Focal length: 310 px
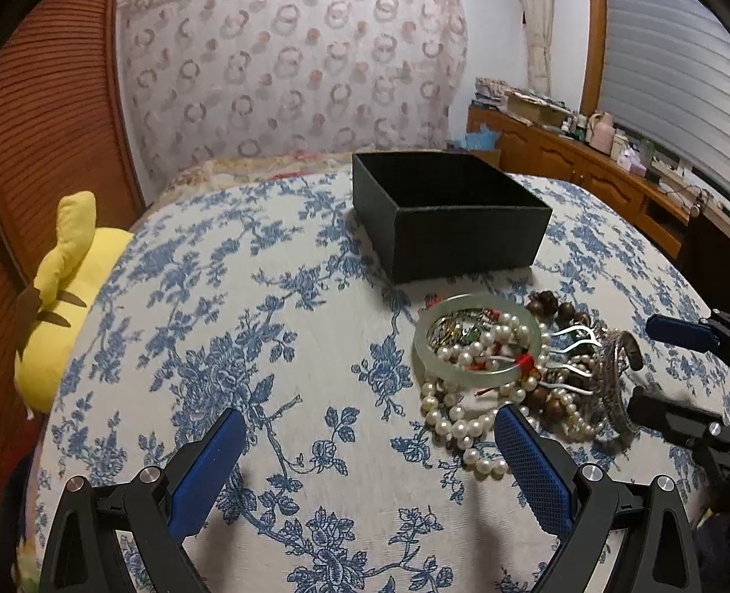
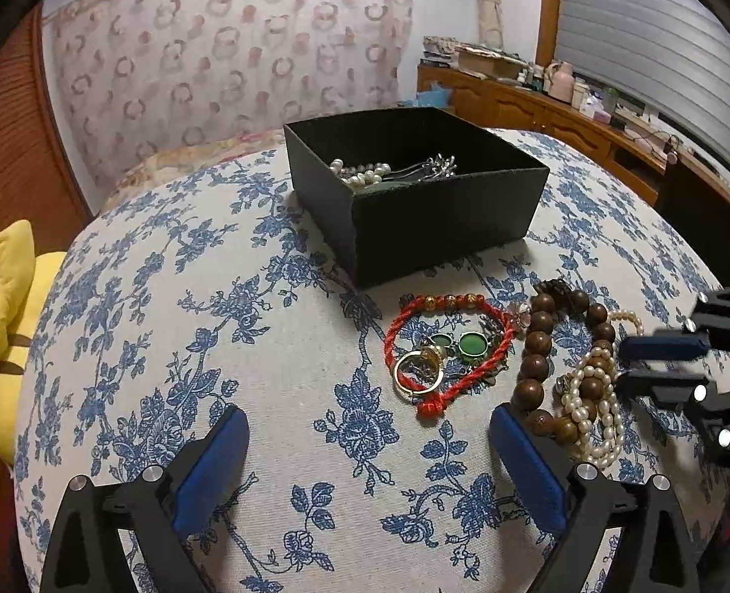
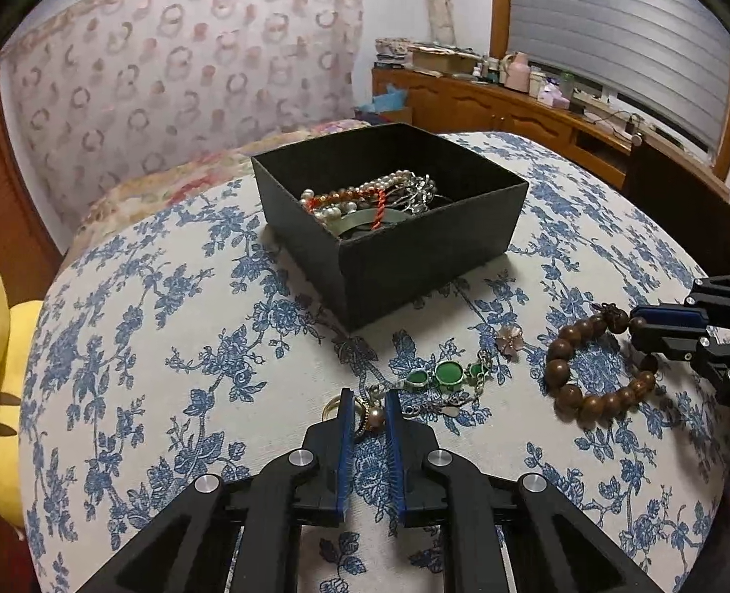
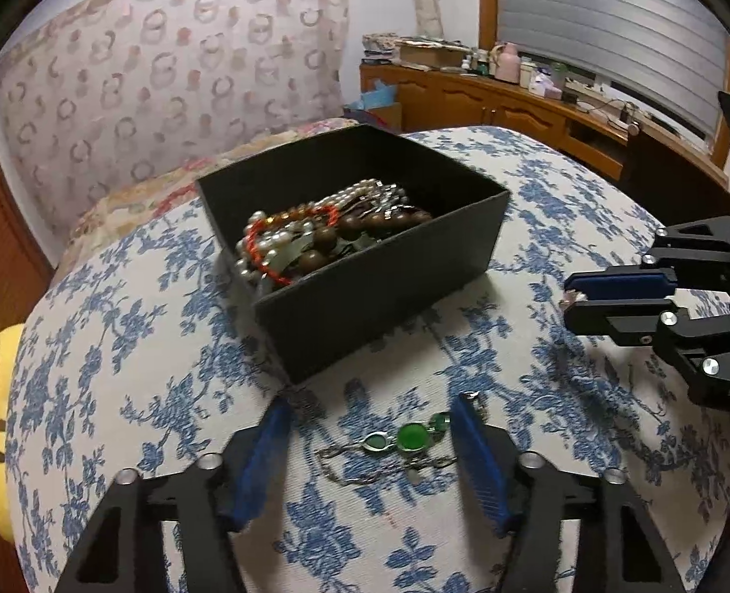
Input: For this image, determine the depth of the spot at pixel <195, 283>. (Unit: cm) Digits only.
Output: 18.0
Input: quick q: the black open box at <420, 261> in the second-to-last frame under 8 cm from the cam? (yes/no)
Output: no
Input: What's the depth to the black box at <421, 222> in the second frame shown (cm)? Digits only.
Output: 14.0
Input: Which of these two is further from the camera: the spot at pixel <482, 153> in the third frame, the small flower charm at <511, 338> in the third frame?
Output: spot at pixel <482, 153> in the third frame
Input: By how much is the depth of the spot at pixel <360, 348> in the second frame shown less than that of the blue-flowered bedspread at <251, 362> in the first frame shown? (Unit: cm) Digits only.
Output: 2.7
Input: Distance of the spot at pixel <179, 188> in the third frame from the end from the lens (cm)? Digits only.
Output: 25.6
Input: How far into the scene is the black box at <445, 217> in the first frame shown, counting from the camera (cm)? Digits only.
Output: 18.0
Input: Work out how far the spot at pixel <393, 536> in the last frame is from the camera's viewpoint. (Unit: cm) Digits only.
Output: 8.7
